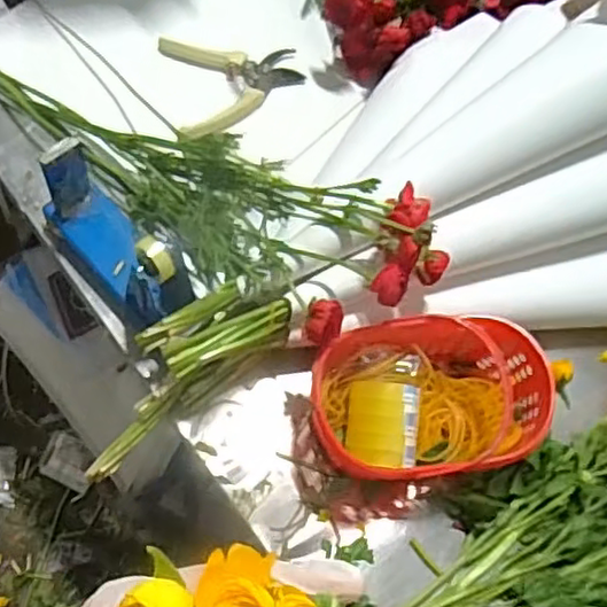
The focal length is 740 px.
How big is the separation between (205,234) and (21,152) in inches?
9.68

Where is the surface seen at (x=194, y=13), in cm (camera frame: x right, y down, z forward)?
(-13.4, -34.3, 91.3)

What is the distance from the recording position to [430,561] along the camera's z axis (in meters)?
0.67

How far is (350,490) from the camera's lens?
692 millimetres

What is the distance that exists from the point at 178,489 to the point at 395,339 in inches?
27.91

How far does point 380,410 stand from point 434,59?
417 millimetres

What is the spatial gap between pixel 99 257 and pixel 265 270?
187 mm

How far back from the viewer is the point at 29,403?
1404 millimetres

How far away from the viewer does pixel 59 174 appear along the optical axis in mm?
697

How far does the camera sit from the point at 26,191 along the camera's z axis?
785 millimetres

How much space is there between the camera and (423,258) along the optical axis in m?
0.66

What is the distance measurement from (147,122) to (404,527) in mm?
508

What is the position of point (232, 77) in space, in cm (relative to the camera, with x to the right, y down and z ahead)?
(-8.5, -25.6, 87.6)

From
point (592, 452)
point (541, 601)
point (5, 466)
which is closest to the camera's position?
point (541, 601)

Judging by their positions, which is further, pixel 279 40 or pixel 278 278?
pixel 279 40

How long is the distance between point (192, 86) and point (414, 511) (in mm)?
524

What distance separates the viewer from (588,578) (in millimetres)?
658

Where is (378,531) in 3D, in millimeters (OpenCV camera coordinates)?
(68, 211, 675)

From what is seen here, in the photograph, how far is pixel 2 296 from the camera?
1188 mm

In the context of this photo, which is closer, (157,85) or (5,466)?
(157,85)

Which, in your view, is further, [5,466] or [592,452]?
[5,466]

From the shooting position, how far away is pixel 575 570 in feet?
2.18

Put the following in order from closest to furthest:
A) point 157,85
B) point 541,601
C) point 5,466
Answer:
point 541,601, point 157,85, point 5,466
